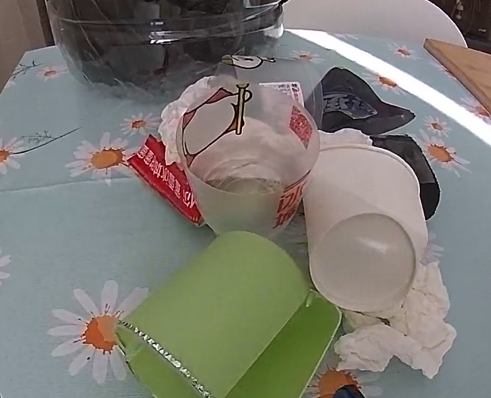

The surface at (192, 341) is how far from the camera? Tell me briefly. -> Somewhere near 0.158 m.
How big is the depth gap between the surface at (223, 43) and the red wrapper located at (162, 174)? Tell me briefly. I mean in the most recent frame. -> Looks like 0.069 m.
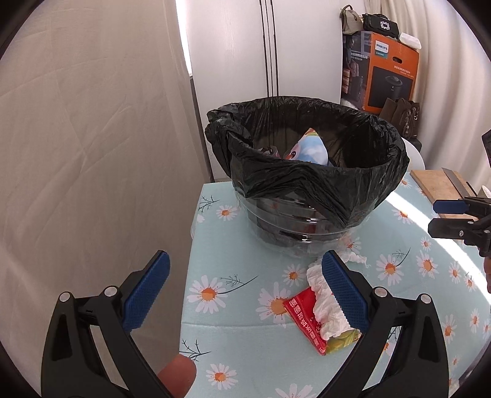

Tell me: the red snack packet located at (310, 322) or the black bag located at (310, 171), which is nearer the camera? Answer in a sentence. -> The black bag is in front.
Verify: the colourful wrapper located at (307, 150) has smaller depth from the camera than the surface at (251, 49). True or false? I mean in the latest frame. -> true
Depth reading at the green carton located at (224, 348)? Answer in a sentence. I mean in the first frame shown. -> The depth is 0.162 m.
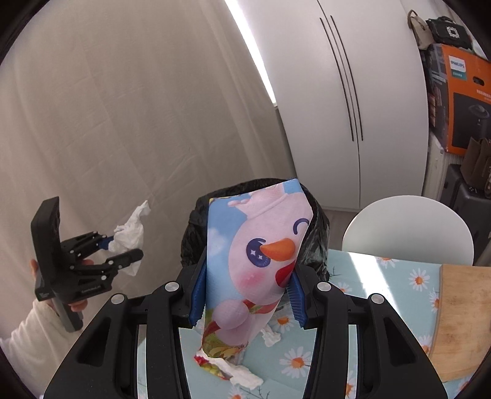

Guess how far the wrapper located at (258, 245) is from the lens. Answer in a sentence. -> I'd say 0.093 m.
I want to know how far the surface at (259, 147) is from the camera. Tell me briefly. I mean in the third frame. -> 1.014 m.
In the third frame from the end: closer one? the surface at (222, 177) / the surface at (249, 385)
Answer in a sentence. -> The surface at (249, 385) is nearer.
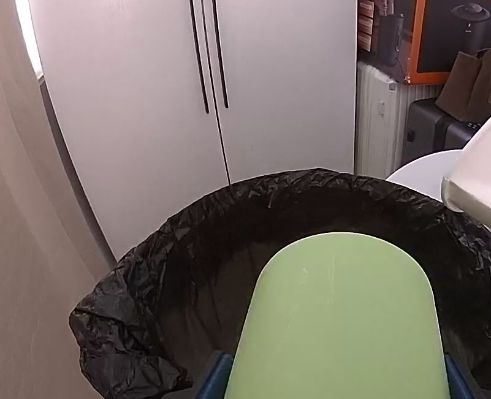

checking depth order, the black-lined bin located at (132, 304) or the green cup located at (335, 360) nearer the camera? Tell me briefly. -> the green cup
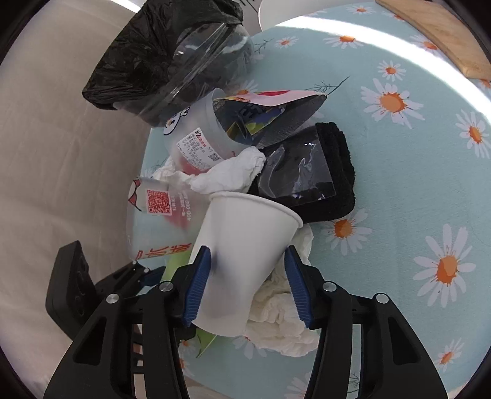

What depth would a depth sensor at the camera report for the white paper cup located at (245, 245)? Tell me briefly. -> 0.106 m, roughly.
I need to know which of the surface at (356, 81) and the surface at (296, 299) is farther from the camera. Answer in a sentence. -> The surface at (356, 81) is the farther one.
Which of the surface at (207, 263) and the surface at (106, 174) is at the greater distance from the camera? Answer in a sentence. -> The surface at (106, 174), it's more distant.
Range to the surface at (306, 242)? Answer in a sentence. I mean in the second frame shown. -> That's 0.243 m.
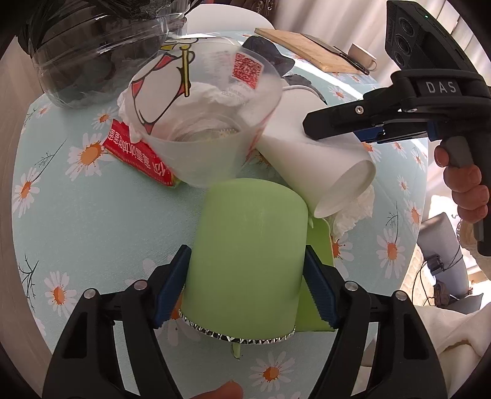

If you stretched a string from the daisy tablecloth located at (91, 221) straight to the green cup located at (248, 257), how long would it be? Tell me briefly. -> roughly 0.127 m
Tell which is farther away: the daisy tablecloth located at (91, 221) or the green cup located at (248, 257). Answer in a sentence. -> It would be the daisy tablecloth.
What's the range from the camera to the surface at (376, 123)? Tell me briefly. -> About 0.087 m from the camera.
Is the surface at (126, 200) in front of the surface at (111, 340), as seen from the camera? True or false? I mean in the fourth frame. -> false
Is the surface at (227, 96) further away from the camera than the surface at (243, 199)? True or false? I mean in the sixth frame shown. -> true
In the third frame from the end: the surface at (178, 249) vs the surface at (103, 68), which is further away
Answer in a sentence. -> The surface at (103, 68) is further.
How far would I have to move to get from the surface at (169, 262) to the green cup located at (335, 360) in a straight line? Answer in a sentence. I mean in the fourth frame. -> I'd say 0.198 m.
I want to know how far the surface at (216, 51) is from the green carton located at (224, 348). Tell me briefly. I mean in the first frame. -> Straight line: 0.266 m.
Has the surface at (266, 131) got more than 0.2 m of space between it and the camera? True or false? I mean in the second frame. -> true
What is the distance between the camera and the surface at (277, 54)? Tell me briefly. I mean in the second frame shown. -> About 0.903 m from the camera.
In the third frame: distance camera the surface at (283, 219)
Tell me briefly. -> Estimated at 0.096 m.
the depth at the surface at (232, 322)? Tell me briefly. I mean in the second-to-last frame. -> Roughly 0.106 m.
